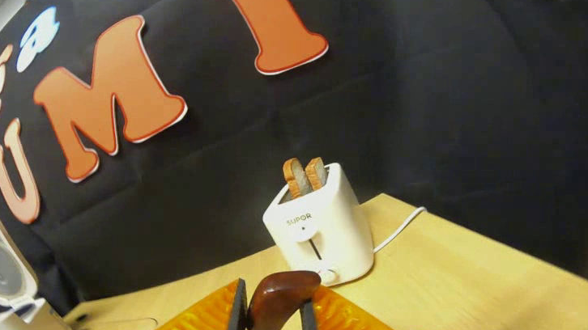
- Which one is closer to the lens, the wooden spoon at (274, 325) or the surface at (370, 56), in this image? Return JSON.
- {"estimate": "wooden spoon at (274, 325)"}
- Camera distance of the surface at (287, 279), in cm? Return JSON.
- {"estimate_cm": 11.2}
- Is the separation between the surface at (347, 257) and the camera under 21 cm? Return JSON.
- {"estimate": false}
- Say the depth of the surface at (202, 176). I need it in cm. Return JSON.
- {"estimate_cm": 51.9}
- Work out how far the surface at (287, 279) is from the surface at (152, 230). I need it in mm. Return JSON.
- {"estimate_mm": 538}
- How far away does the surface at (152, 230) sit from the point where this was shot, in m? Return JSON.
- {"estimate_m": 0.524}
